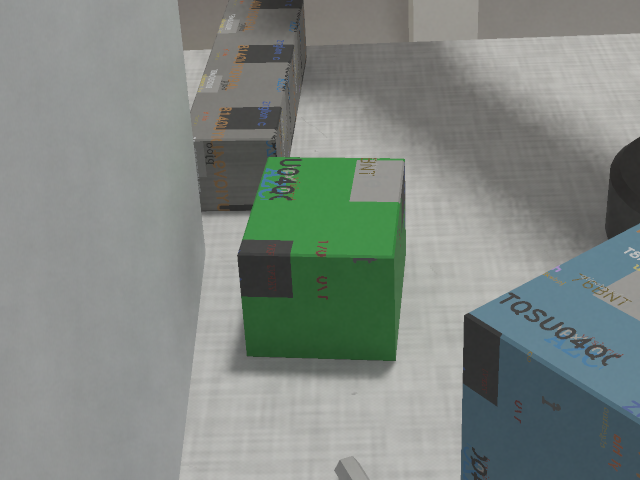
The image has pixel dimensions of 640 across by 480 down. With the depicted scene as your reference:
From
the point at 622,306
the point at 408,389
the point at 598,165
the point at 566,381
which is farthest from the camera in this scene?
the point at 598,165

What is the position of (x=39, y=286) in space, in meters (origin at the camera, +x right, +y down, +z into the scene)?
(-0.055, 0.009, 0.239)

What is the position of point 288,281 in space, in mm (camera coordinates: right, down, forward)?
(-12, 16, 467)

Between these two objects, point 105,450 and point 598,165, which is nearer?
point 105,450

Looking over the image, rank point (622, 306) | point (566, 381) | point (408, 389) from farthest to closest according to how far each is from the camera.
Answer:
1. point (408, 389)
2. point (622, 306)
3. point (566, 381)

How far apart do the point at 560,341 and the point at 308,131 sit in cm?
39.1

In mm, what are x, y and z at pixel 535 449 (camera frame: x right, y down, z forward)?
(51, 50, 291)

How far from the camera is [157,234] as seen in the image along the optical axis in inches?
15.96

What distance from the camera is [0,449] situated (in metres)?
0.21

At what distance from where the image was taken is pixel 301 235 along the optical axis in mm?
472

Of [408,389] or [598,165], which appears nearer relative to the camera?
[408,389]

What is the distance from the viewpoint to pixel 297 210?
489mm

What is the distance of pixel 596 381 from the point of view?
0.884 ft

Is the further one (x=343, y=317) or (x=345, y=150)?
(x=345, y=150)

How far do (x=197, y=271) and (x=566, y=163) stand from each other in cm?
20.8

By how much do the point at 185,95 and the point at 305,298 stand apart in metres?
0.10

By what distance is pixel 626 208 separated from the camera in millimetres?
519

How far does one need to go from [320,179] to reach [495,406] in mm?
226

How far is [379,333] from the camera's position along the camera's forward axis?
0.47 metres

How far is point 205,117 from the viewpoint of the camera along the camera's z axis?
0.59 metres

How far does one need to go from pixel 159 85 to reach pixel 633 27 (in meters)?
2.17

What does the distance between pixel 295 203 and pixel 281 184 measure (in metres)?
0.02

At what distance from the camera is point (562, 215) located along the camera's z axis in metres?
0.57
